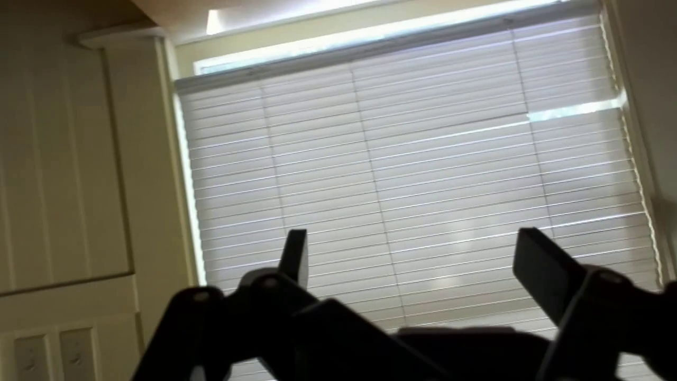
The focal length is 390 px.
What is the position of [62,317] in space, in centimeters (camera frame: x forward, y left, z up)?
(78.0, 55.8, -25.1)

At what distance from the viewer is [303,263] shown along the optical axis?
13.9cm

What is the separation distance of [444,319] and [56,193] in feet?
2.695

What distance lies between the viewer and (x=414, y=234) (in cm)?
76.1

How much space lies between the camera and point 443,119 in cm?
77.5

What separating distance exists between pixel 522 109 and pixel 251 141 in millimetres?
547

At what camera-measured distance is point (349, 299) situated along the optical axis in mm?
760

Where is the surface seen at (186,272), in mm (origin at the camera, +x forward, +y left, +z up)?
(765, 303, -156)

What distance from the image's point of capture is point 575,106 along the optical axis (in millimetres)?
760

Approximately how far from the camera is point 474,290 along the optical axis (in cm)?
74.6

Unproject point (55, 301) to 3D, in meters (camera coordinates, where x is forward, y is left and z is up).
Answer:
(0.783, 0.575, -0.220)

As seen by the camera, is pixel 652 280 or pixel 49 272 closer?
pixel 652 280

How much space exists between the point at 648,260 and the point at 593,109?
0.301 m

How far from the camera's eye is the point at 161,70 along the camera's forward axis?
2.624ft

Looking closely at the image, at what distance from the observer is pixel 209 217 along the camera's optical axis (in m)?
0.790

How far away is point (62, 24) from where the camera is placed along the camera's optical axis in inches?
32.05

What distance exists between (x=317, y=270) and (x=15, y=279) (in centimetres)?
61.9

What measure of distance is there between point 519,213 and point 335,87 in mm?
441

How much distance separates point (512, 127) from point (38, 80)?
97.6 cm

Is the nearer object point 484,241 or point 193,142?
point 484,241
